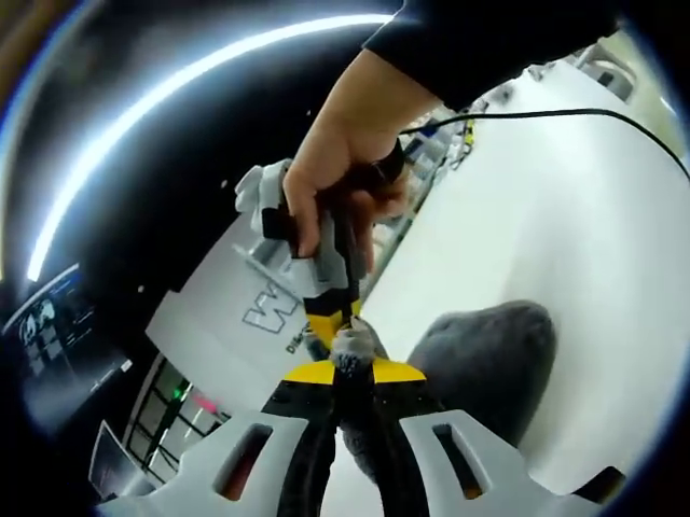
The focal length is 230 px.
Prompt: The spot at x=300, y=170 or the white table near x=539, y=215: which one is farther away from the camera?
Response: the white table near x=539, y=215

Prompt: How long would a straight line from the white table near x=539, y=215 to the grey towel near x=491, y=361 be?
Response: It comes to 0.206 m.

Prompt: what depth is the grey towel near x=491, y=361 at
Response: 0.149 m or so.

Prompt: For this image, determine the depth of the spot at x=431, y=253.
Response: Roughly 0.612 m.

